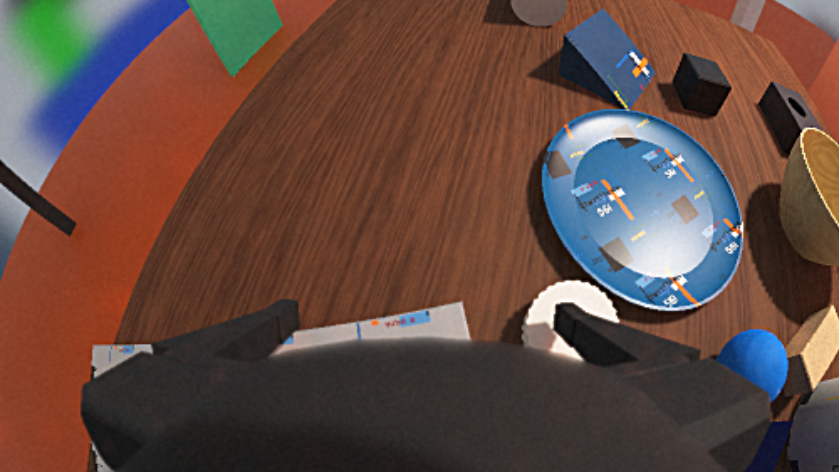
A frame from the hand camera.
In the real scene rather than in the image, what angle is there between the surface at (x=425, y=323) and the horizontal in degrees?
approximately 0 deg
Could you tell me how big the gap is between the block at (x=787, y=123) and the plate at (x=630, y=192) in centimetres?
approximately 12.3 cm
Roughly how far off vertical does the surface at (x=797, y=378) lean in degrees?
approximately 0 deg
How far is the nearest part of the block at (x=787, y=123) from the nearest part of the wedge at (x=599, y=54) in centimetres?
approximately 13.2 cm
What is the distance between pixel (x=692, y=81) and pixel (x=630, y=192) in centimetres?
approximately 12.6 cm
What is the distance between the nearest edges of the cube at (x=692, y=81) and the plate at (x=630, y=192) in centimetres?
approximately 4.3 cm
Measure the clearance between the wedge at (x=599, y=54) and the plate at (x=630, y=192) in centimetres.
approximately 1.4 cm
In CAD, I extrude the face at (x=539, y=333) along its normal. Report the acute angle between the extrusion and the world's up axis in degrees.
approximately 0 deg
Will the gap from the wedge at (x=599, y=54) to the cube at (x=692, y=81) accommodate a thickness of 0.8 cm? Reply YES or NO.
YES
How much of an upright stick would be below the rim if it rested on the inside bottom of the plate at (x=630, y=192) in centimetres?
approximately 0.8 cm
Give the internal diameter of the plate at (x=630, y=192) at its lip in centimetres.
approximately 13.8 cm
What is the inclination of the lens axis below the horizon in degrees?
approximately 62 deg
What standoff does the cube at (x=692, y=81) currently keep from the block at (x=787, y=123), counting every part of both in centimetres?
approximately 8.4 cm
